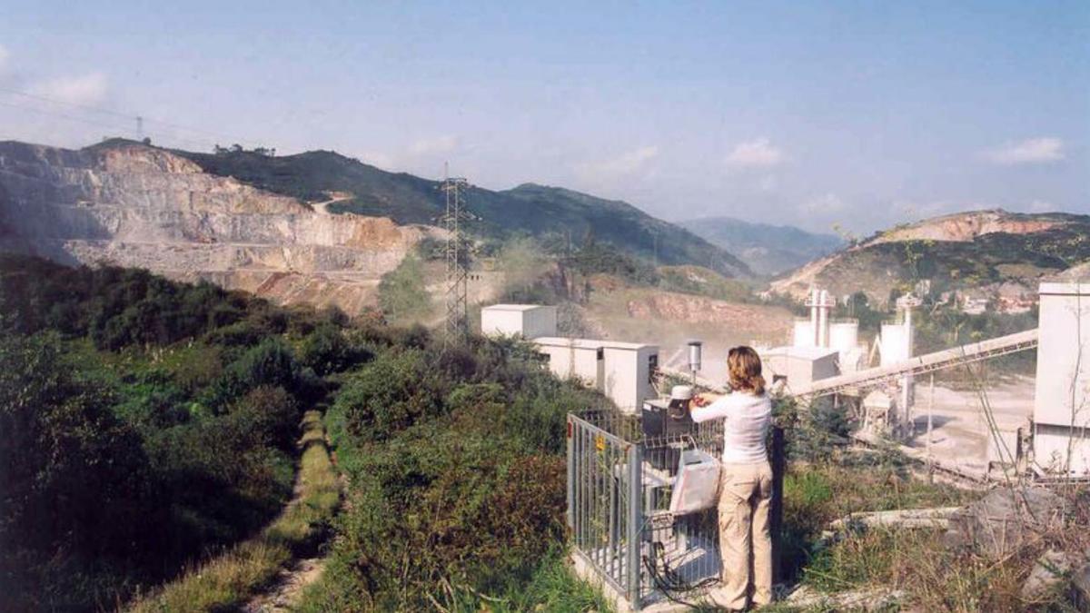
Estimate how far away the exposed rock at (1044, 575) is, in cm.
378.5
